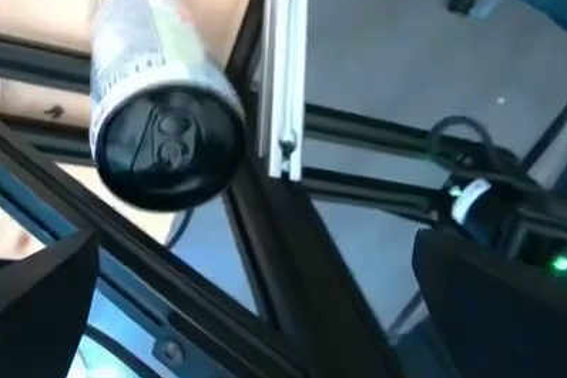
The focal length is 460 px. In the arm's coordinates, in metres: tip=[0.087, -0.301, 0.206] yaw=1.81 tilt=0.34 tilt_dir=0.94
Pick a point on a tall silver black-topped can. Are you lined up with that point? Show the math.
Tall silver black-topped can: at (165, 130)
Spot straight below the gripper: (204, 119)
Offset right in the picture ≈ -0.014 m
Offset up in the picture ≈ -0.002 m
Picture right, in the arm's axes = (cos(yaw), sin(yaw)) = (cos(1.81), sin(1.81)) = (-0.237, 0.972)
Picture up, in the arm's axes = (-sin(yaw), cos(yaw)) = (-0.972, -0.237)
Move = offset right × picture right + offset up × picture up = -0.014 × (-0.237, 0.972) + (-0.002) × (-0.972, -0.237) = (0.005, -0.013) m
New position = tip + move = (0.087, -0.301) + (0.005, -0.013) = (0.092, -0.314) m
Distance to move = √(0.005² + (-0.013)²) = 0.014 m
Lined up (within 0.02 m)? 0.014 < 0.02, so yes
